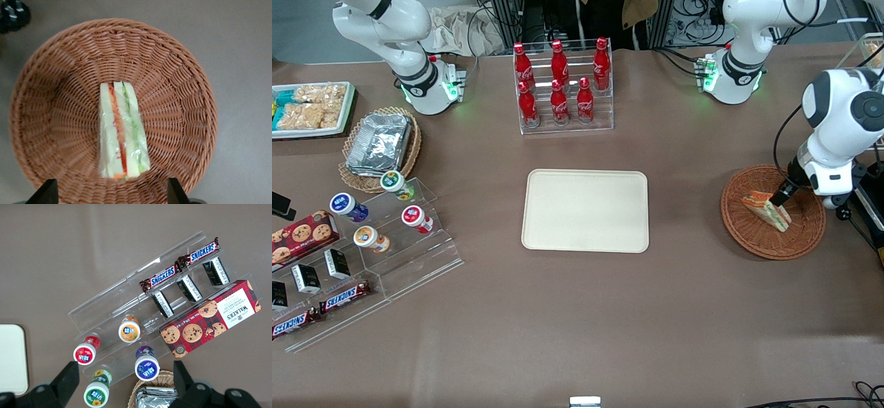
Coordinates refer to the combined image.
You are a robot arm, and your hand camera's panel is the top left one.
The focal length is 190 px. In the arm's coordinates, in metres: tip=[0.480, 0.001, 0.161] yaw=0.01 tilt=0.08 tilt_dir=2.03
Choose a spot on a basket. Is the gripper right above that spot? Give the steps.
Basket: pixel (39, 97)
Going straight down, the gripper lands at: (127, 160)
Gap right in the image ≈ -0.139 m
Gap up in the image ≈ 0.075 m
Image right, in the arm's axes = (cos(yaw), sin(yaw)) = (cos(0.01), sin(0.01)) = (1.000, 0.010)
Image up, in the arm's axes = (-sin(yaw), cos(yaw)) = (-0.010, 1.000)
Move = gap right × image right + gap up × image up = -0.139 × (1.000, 0.010) + 0.075 × (-0.010, 1.000) = (-0.140, 0.074) m
Target = tip + move = (0.480, 0.001) + (-0.140, 0.074) = (0.340, 0.075) m
Length of the move = √((-0.140)² + 0.074²) = 0.158 m
Lined up (within 0.02 m)? 0.158 ≥ 0.02, so no
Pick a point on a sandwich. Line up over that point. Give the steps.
Sandwich: pixel (121, 131)
Going straight down, the gripper lands at: (127, 160)
Gap right in the image ≈ -0.010 m
Gap up in the image ≈ 0.031 m
Image right, in the arm's axes = (cos(yaw), sin(yaw)) = (cos(0.01), sin(0.01)) = (1.000, 0.010)
Image up, in the arm's axes = (-sin(yaw), cos(yaw)) = (-0.010, 1.000)
Move = gap right × image right + gap up × image up = -0.010 × (1.000, 0.010) + 0.031 × (-0.010, 1.000) = (-0.010, 0.031) m
Target = tip + move = (0.480, 0.001) + (-0.010, 0.031) = (0.470, 0.032) m
Length of the move = √((-0.010)² + 0.031²) = 0.033 m
Lined up already (within 0.02 m)? 0.033 ≥ 0.02, so no
